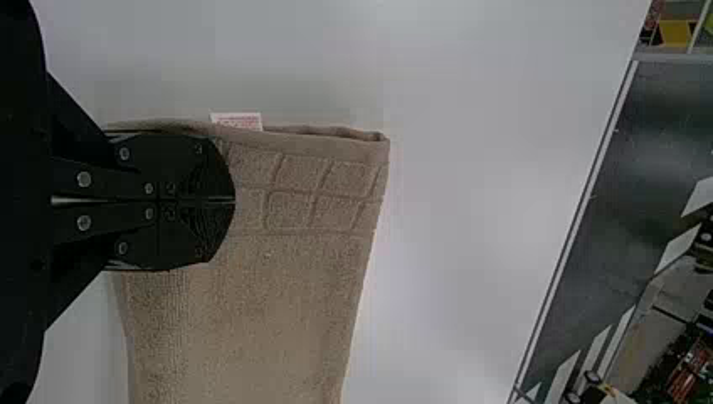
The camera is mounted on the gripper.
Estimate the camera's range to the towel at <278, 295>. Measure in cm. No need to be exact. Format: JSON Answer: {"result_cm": 25}
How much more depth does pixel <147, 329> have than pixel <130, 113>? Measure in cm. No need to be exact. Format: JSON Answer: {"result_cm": 4}
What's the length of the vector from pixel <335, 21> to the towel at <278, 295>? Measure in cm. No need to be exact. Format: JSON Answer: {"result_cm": 18}
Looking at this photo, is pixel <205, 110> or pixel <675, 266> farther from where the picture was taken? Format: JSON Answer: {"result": "pixel <675, 266>"}
